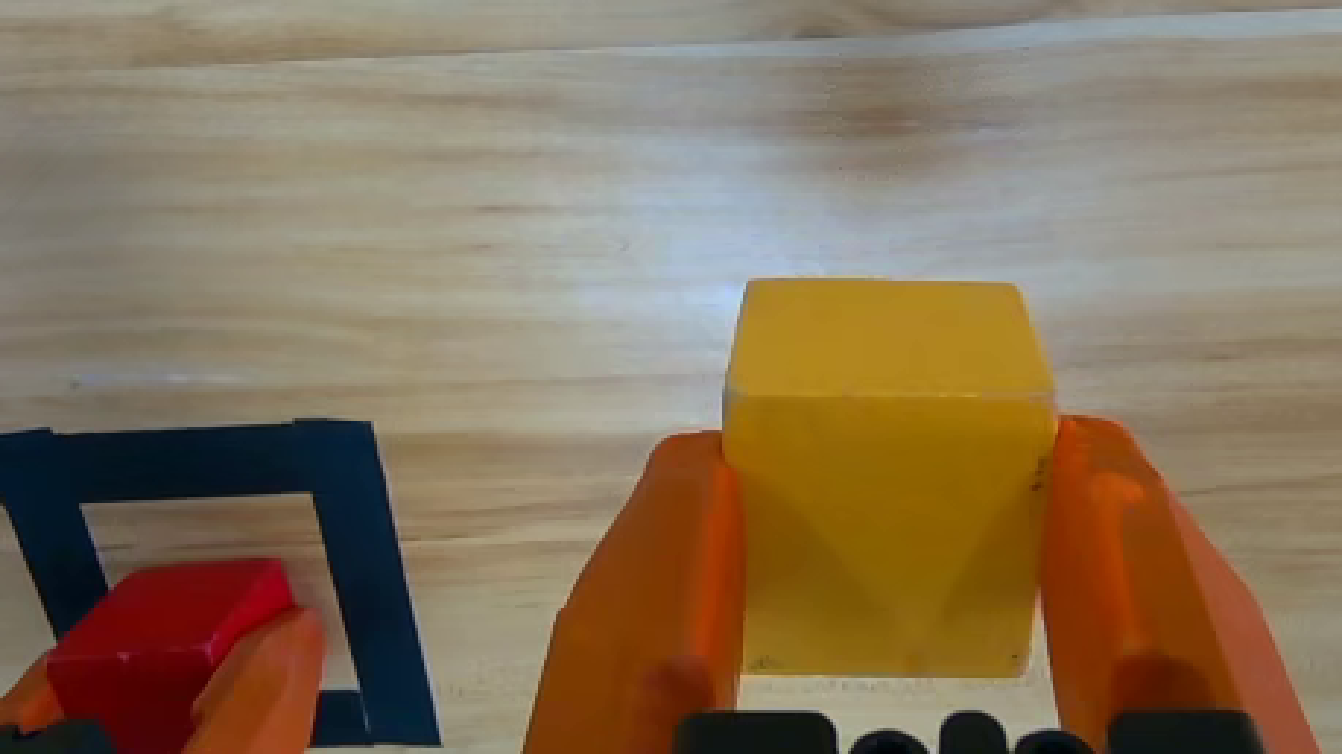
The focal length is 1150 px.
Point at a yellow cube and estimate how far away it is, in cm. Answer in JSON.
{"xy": [890, 404], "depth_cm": 13.2}
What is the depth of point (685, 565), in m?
0.116
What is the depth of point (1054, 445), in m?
0.135
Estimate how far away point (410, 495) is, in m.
0.294
